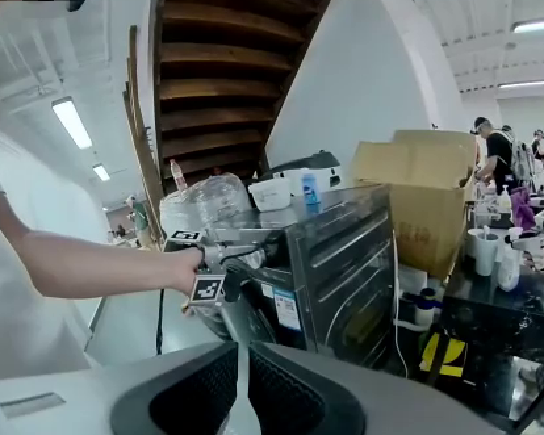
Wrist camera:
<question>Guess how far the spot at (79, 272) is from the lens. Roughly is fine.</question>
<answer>approx. 8 in</answer>
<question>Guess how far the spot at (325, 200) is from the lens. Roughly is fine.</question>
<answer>approx. 24 in</answer>
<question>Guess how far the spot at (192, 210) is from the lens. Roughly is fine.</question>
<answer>approx. 45 in</answer>
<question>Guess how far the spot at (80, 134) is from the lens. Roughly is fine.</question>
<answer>approx. 66 in</answer>
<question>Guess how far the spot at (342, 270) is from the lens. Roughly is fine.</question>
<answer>approx. 19 in</answer>
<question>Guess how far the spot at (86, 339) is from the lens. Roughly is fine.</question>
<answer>approx. 47 in</answer>
